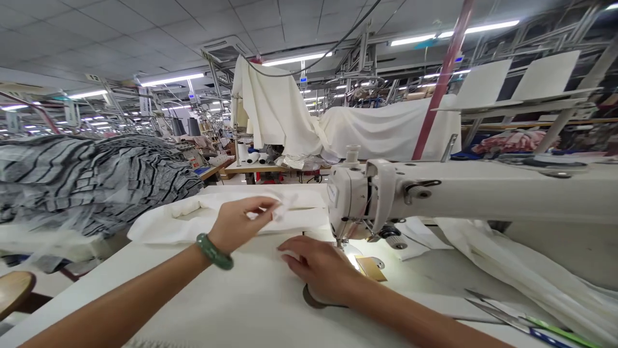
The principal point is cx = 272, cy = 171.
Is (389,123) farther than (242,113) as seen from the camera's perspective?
No

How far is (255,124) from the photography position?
78.8 cm

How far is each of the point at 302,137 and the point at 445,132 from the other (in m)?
0.615

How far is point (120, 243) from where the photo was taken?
0.431m

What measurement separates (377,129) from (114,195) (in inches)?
42.86

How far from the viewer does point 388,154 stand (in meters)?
0.769

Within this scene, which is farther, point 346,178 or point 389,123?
point 389,123

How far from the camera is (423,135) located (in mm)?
568

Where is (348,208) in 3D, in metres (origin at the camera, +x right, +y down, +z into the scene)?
(0.090, 0.058, 0.178)

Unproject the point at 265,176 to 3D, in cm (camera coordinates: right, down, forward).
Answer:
(-5.2, 4.6, 116.8)

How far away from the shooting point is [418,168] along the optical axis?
221mm

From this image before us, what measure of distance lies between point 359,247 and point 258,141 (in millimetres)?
715

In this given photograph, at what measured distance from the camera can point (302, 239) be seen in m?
0.250

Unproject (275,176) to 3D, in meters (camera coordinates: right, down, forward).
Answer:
(0.025, 0.042, 1.045)

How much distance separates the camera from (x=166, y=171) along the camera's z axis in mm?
529

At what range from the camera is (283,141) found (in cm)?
84.8

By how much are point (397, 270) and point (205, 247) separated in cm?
29.8

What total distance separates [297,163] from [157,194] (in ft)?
2.064

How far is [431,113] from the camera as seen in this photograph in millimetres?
522

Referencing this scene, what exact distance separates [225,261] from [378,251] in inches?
10.44
